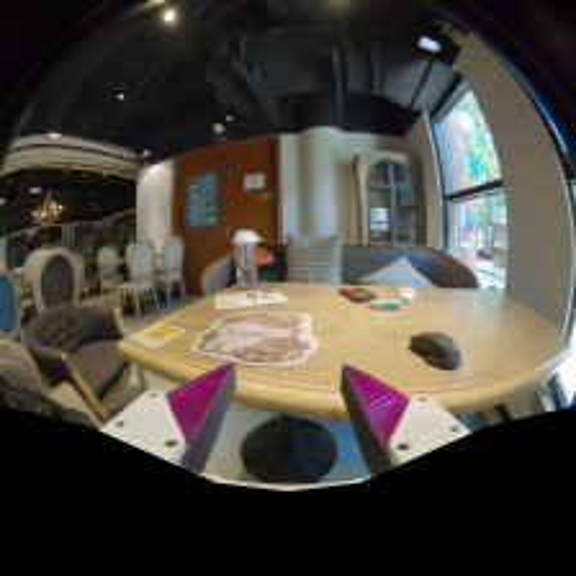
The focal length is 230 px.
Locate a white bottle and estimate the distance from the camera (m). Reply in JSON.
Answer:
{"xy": [245, 258], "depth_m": 0.796}

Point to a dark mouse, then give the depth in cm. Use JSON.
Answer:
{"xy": [435, 351], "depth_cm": 30.0}

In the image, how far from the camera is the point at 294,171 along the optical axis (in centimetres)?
292.8

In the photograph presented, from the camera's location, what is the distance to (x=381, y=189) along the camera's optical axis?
94.34 inches

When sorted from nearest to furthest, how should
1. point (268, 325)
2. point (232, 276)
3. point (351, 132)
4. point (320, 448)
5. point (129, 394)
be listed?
point (268, 325) → point (320, 448) → point (129, 394) → point (232, 276) → point (351, 132)

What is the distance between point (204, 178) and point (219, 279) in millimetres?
2533

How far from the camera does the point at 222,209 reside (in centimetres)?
330.9

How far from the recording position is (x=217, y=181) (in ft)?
10.474

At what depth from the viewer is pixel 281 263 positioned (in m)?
1.790

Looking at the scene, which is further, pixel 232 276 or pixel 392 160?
pixel 392 160

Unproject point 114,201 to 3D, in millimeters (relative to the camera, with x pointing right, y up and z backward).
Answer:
(-4779, 2345, -4400)

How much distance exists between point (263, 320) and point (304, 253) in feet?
3.957

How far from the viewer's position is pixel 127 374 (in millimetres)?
784

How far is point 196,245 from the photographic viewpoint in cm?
354.8

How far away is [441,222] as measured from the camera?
195.3cm

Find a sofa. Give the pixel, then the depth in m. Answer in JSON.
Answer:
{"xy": [420, 261], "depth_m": 1.580}

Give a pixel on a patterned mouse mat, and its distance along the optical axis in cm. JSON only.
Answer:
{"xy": [258, 338], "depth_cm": 44.2}

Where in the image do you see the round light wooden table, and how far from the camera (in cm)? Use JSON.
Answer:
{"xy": [361, 351], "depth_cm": 37.8}

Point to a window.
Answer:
(474,186)

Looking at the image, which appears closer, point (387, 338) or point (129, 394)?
point (387, 338)

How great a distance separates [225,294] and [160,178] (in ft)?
12.313

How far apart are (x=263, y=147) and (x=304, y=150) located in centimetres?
68.0

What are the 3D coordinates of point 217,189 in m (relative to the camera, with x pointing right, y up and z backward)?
(-1.134, 1.567, -3.228)
